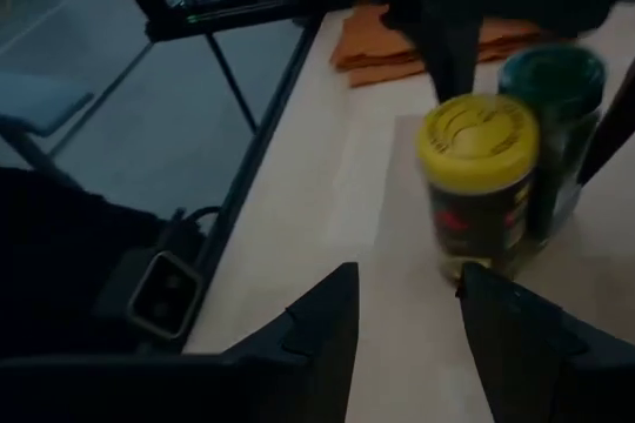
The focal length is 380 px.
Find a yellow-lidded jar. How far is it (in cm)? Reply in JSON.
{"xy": [479, 131], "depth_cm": 15.2}
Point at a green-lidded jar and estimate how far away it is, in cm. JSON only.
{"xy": [552, 75], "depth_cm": 16.6}
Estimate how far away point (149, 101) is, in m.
2.04
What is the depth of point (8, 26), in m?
2.63
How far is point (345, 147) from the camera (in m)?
0.33
